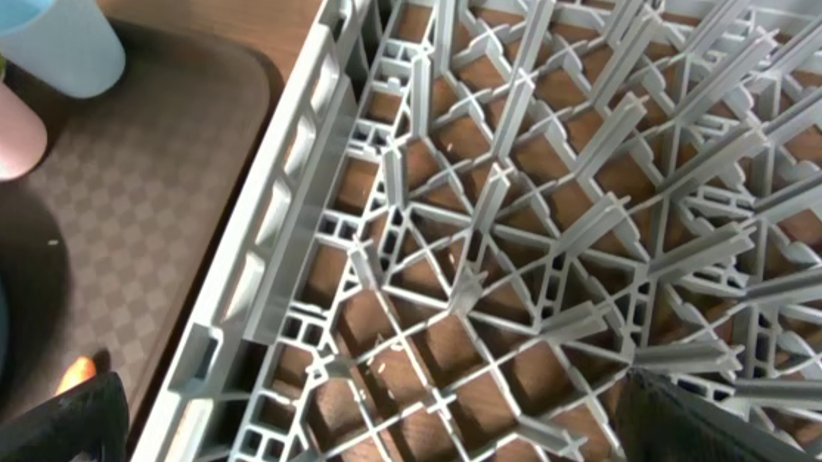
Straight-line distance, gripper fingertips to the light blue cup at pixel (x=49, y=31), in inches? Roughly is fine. 13 in.
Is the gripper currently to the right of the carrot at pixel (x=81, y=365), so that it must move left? Yes.
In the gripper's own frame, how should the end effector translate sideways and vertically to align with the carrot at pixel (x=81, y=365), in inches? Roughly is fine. Left 7 in, down 5 in.
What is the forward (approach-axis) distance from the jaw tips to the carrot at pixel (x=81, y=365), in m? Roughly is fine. 0.16 m.
